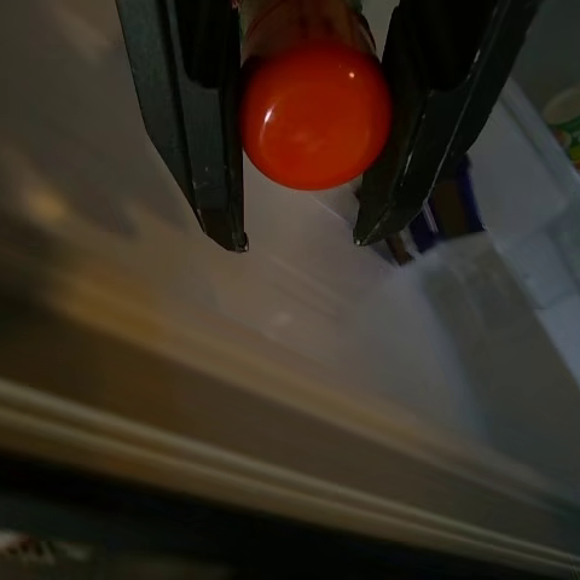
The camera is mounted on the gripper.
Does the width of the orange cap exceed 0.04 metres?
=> No
